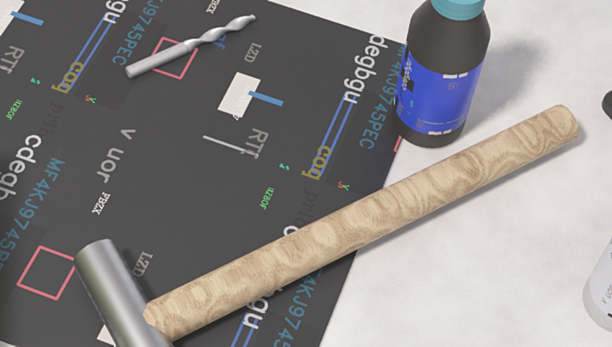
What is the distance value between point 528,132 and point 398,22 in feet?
0.436

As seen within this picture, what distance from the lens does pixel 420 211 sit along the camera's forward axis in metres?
0.642

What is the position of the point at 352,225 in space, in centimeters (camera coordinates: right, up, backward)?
(2.6, -2.9, -62.5)

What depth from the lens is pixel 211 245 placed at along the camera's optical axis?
0.641 meters

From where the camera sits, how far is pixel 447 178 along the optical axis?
25.43 inches

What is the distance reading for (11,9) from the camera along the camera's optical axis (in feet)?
2.394

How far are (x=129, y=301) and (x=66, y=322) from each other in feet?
0.149

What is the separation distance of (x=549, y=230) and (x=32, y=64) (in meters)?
0.341

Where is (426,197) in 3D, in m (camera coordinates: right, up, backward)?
(0.070, -0.014, -0.640)

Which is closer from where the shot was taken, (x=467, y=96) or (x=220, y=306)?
(x=220, y=306)

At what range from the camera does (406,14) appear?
751 mm

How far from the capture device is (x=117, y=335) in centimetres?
58.4

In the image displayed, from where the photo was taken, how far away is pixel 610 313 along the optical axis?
2.011ft

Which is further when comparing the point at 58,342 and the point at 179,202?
the point at 179,202

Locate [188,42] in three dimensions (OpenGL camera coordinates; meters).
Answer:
(-0.076, 0.085, -0.714)

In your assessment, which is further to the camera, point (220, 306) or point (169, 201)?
point (169, 201)

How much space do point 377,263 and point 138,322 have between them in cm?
14.6

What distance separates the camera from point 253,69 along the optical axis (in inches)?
28.09

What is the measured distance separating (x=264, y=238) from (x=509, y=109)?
0.187 m

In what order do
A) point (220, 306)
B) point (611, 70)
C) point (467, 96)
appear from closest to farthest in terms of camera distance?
point (220, 306)
point (467, 96)
point (611, 70)

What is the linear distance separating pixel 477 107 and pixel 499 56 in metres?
0.047

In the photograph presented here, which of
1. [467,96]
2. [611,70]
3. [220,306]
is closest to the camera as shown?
[220,306]

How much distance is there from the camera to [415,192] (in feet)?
2.096
